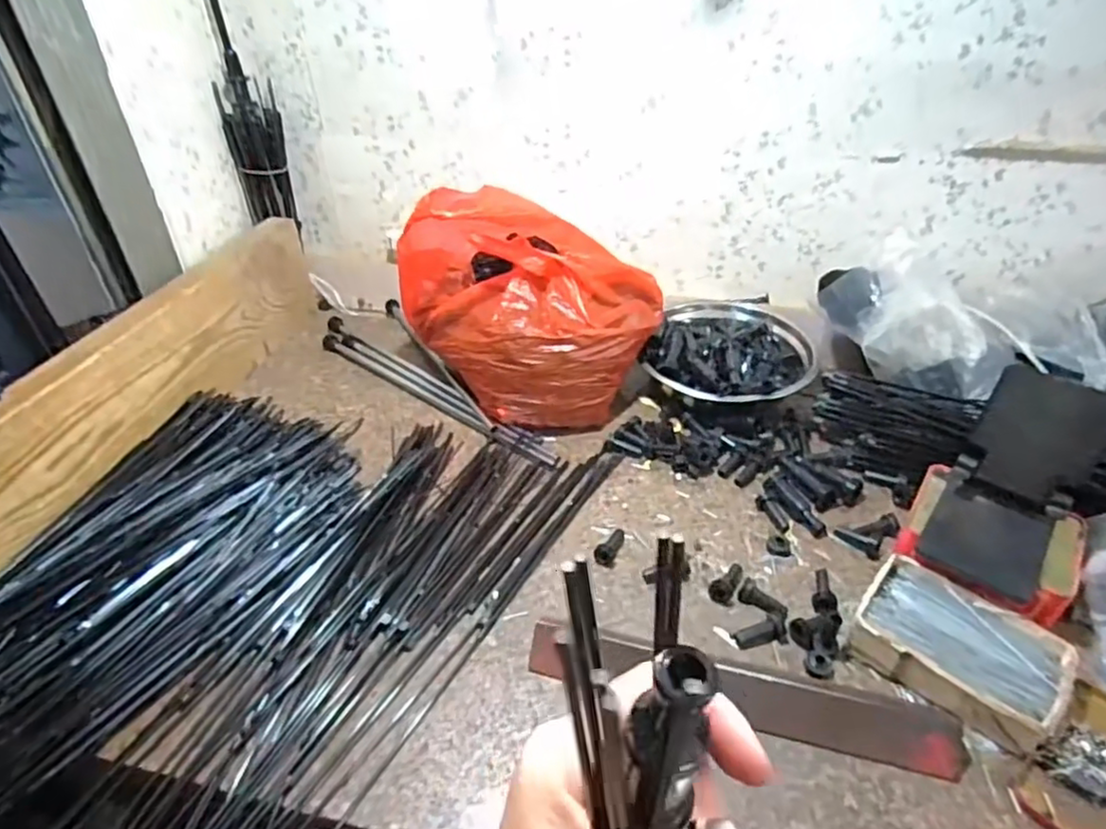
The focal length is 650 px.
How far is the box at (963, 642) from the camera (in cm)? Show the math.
Opposite edges: (866, 592), (1067, 713)
True size ~ 17.1 cm
Size in the image = sqrt((1067 - 866)**2 + (713 - 592)**2) = 235 px
Depth = focal length * true size / size in the image = 650 * 17.1 / 235 = 47.3 cm
